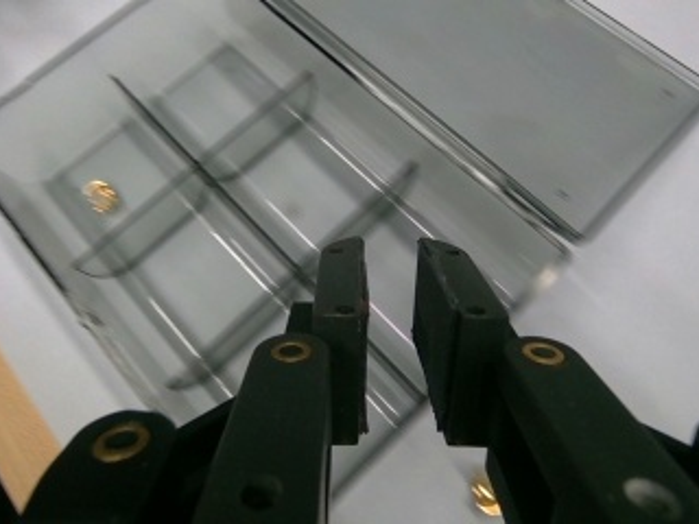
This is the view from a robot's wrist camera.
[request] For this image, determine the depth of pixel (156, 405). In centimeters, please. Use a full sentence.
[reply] The distance between the lens and pixel (156, 405) is 17.6 centimeters.
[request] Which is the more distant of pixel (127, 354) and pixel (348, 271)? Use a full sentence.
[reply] Of the pair pixel (127, 354) and pixel (348, 271), the one farther out is pixel (127, 354).
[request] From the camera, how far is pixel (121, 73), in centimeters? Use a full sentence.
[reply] In this image, the depth of pixel (121, 73) is roughly 19.8 centimeters.
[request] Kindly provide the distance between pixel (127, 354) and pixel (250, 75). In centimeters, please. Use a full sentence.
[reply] The straight-line distance between pixel (127, 354) and pixel (250, 75) is 13.5 centimeters.
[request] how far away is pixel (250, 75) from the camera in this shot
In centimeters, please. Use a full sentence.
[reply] The camera is separated from pixel (250, 75) by 22.2 centimeters.
